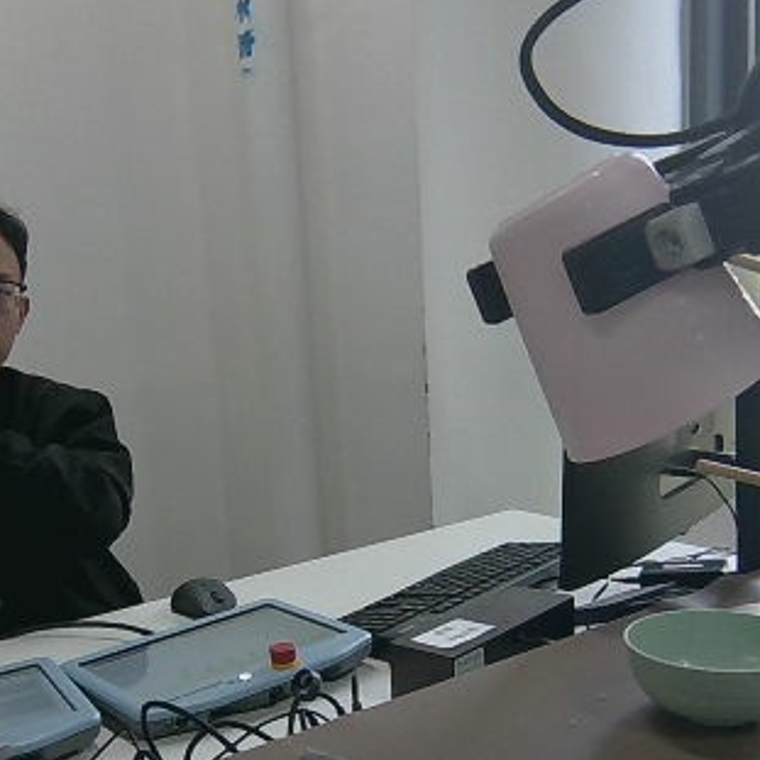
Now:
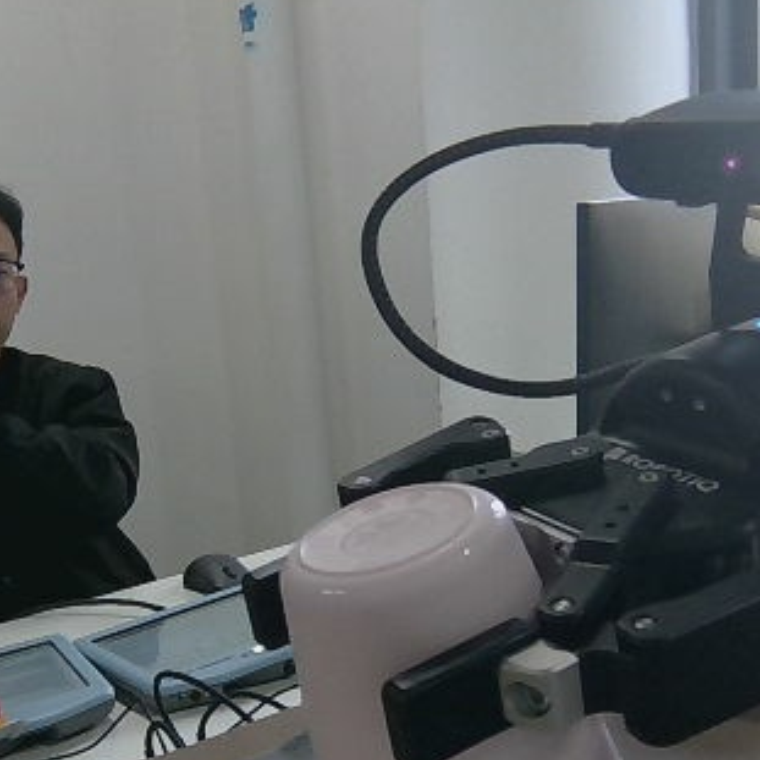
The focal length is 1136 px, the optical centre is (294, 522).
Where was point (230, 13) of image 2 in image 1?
[229, 40]
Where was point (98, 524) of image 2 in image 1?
[90, 546]
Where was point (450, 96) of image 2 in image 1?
[446, 127]
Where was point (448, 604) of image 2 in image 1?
moved
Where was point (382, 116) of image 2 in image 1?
[378, 145]
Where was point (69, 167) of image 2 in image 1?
[66, 187]
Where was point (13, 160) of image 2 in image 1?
[16, 183]
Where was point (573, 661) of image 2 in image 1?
moved
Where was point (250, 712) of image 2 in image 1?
[235, 742]
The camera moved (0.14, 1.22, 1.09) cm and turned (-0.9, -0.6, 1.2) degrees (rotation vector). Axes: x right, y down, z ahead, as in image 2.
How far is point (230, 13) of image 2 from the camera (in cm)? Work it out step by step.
In image 1: (229, 40)
Lens distortion: small
With the camera's turn undone = (229, 40) rotated by (0.9, 0.6, -1.2) degrees = (230, 20)
Parallax in y = 20 - 13 = 7 px, too small to triangulate
Depth by eye ~ 267.5 cm
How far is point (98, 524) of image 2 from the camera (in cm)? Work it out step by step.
In image 1: (90, 546)
Lens distortion: small
With the camera's turn undone = (90, 546) rotated by (0.9, 0.6, -1.2) degrees = (103, 532)
Parallax in y = 532 - 524 = 8 px, too small to triangulate
Depth by eye ~ 159.4 cm
